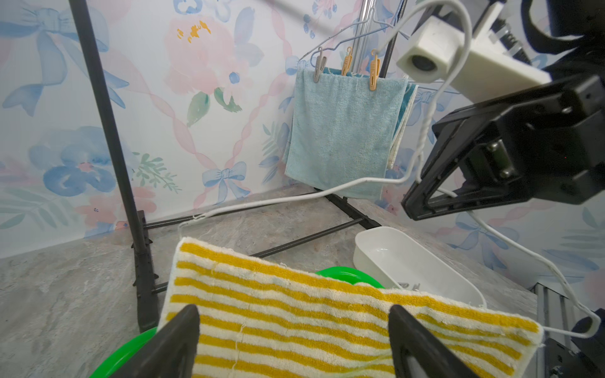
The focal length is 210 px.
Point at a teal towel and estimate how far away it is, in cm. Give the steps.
Pixel: (345, 120)
Edge pixels: (292, 125), (393, 137)
Apparent size = √((393 − 292)² + (137 − 125)²) = 102 px
Physical size ≈ 29.0 cm
Depth = focal length × physical size / apparent size = 210 × 29.0 / 102 = 59.7 cm
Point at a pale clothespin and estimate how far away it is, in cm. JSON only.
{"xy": [320, 63], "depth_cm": 54.5}
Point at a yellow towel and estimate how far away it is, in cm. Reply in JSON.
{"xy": [286, 322], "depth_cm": 16.6}
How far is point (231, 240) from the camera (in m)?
0.52
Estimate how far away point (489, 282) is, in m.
0.55
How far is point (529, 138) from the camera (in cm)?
14.0
